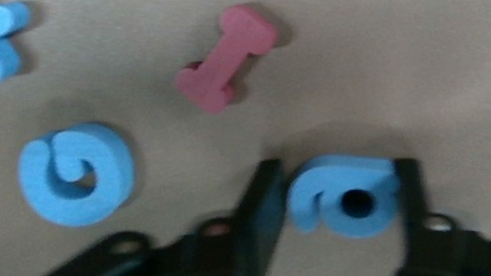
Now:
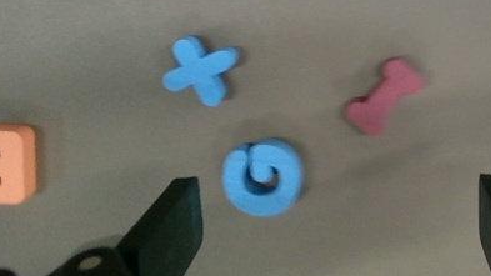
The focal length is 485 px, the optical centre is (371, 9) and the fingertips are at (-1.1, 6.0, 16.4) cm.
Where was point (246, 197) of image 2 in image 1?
[52, 203]
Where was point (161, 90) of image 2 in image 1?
out of view
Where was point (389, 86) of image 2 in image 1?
[227, 43]
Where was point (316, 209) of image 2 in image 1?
[151, 214]
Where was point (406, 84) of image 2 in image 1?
[252, 39]
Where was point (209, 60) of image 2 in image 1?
out of view
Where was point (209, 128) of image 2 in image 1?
out of view
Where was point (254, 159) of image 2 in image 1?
[58, 151]
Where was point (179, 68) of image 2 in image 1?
out of view
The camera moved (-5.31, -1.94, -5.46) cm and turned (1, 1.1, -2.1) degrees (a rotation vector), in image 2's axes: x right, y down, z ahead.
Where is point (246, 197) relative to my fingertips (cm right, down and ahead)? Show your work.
Match in image 1: (52, 203)
Lens distortion: small
Corrected for the turn = (52, 203) rotated by (-1, -1.1, 2.1) degrees = (29, 203)
Parallax in x = 29 - 246 = -217 px
Pixels from centre = 29 - 371 = -342 px
Depth = (focal length * move right - pixels from centre * move ahead) / parallax = (485 * (-5.31) - (-342) * (-5.46)) / (-217) = (-2575.35 - 1867.32) / (-217) = -4442.67 / (-217) = 20.5 cm
Right of the camera = (x - centre x) * depth / focal length = (246 - 371) * 20.5 / 485 = -5.3 cm
Down from the camera = (y - centre y) * depth / focal length = (197 - 9) * 20.5 / 485 = 7.9 cm
Offset = (right, down, depth) - fingertips = (-5.3, 7.9, 20.5) - (-1.1, 6.0, 16.4) = (-4.2, 1.9, 4.1) cm
Between the fingers? no
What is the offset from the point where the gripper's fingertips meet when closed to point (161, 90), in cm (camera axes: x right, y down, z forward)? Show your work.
Match in image 1: out of view, so can't triangulate
Depth ≈ 20.5 cm
Right of the camera = (x - centre x) * depth / focal length = (161 - 371) * 20.5 / 485 = -8.9 cm
Down from the camera = (y - centre y) * depth / focal length = (90 - 9) * 20.5 / 485 = 3.4 cm
Offset = (right, down, depth) - fingertips = (-8.9, 3.4, 20.5) - (-1.1, 6.0, 16.4) = (-7.8, -2.6, 4.1) cm
Between the fingers? no
